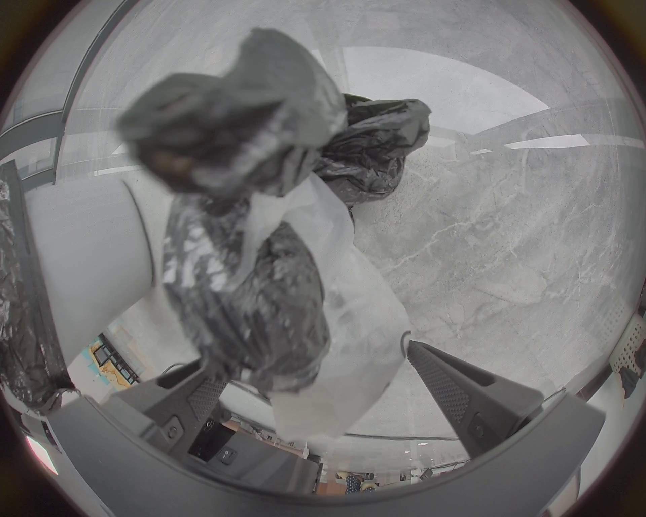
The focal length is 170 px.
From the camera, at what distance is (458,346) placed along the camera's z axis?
0.122m

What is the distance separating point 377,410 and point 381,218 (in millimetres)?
251

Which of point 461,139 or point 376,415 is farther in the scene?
point 376,415

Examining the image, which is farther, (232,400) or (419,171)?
(232,400)

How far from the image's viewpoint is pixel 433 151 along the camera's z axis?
0.077m

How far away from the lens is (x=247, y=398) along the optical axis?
0.260 meters

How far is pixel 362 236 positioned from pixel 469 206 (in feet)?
0.228

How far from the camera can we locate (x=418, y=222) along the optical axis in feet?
0.311

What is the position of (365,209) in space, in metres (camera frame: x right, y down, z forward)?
(0.025, -0.029, 0.099)

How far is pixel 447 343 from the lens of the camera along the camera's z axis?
0.403 feet

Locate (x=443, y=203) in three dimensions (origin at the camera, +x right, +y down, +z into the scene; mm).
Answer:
(71, -33, 86)

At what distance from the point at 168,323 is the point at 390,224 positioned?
0.346 meters

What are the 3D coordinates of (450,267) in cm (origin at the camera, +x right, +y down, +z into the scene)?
(8.4, 0.5, 9.9)

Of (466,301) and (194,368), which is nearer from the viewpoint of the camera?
(194,368)

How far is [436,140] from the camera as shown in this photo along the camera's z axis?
7.4cm

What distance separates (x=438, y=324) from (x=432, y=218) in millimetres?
85

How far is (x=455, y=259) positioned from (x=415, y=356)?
66mm

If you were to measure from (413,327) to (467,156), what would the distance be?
12.5 centimetres

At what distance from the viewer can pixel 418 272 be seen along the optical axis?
106mm

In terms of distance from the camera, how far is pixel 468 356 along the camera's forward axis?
12.4cm

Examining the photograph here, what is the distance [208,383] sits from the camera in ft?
0.179

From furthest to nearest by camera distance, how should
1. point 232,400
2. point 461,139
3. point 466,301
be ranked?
point 232,400 > point 466,301 > point 461,139

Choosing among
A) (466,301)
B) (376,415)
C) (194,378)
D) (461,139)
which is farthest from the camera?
(376,415)
